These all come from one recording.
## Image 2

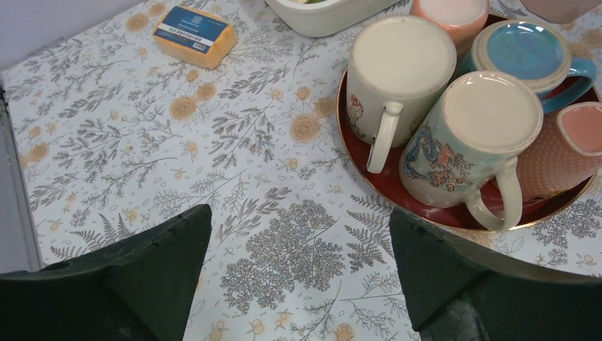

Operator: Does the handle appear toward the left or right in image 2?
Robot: Right.
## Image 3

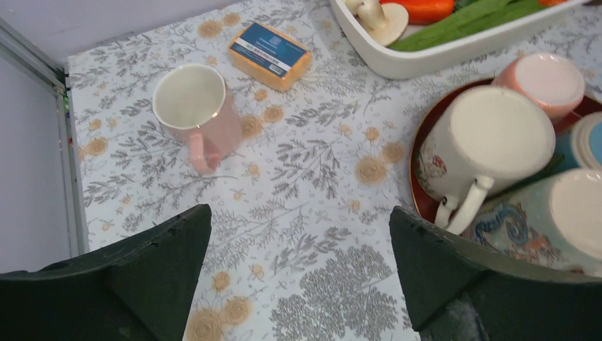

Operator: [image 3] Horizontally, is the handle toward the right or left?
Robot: Left.
